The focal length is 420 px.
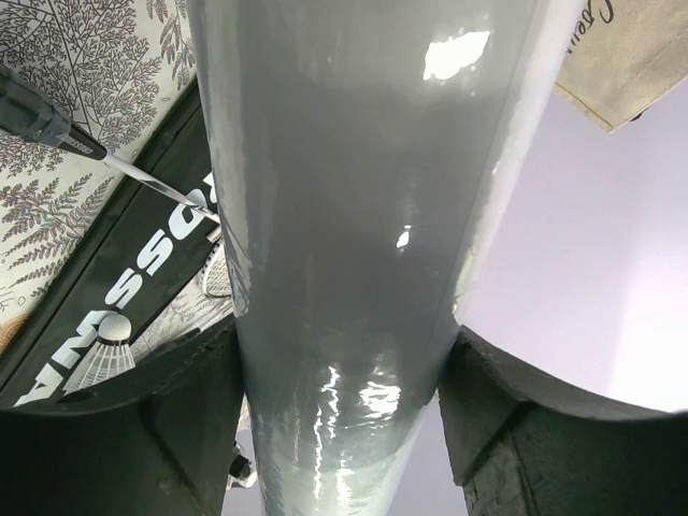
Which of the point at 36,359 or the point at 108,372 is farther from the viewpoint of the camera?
the point at 108,372

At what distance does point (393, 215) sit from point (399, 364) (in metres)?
0.043

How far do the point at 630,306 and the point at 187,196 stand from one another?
2.181ft

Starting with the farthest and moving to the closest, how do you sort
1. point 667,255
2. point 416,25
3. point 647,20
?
point 667,255
point 647,20
point 416,25

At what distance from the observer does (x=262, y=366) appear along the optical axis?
108 millimetres

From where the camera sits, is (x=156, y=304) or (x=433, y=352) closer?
(x=433, y=352)

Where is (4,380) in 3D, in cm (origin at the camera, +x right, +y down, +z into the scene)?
(-25.3, 8.8, 30.8)

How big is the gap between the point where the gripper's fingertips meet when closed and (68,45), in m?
0.186

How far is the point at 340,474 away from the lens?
0.129m

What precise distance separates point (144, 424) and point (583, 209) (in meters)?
0.663

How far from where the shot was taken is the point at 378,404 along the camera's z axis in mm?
109

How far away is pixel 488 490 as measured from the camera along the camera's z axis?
8.7 cm

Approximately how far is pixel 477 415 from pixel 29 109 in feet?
0.686

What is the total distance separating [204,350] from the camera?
101 millimetres

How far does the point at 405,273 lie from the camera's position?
0.081 metres

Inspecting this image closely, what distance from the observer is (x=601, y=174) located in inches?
22.04

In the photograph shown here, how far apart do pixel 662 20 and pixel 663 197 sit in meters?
0.339

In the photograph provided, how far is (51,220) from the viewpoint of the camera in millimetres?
259

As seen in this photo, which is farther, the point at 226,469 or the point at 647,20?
the point at 647,20

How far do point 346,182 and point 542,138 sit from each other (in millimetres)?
603

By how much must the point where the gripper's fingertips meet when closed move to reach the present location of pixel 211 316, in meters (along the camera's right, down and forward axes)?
(-0.198, 0.062, 0.473)

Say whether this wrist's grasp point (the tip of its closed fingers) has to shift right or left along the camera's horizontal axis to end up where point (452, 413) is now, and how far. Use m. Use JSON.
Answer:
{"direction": "right", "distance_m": 0.032}

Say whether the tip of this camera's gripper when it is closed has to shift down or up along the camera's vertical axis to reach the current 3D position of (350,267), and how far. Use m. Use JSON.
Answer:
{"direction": "up", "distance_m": 0.018}

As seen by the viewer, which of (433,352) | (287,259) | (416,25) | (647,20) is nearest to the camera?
(416,25)

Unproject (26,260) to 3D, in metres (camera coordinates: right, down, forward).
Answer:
(-0.204, -0.001, 0.264)

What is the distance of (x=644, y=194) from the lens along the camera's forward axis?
54.1 cm

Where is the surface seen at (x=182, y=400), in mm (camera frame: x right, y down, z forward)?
(-33, 28, 84)
